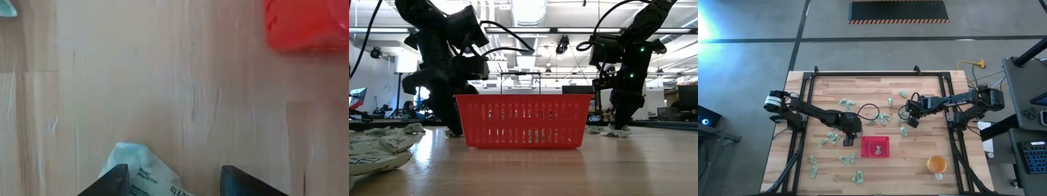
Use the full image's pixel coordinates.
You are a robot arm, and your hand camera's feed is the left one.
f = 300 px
Estimate the real-world distance between the point at (19, 144) and the point at (192, 8).
(A) 9 cm
(B) 13 cm
(C) 19 cm
(D) 6 cm
=> A
how far away is the point at (196, 107) from the camera in this shot
(A) 7 cm
(B) 12 cm
=> B
Let me know the depth of the point at (134, 24).
(A) 38 cm
(B) 12 cm
(C) 26 cm
(D) 18 cm
=> B
Please report the distance between the lens and the point at (120, 147).
(A) 11 cm
(B) 8 cm
=> A
depth from camera for the point at (19, 144)
(A) 23 cm
(B) 50 cm
(C) 11 cm
=> C
How much distance separates the camera from the point at (192, 8)?
(A) 4 cm
(B) 12 cm
(C) 20 cm
(D) 7 cm
=> B
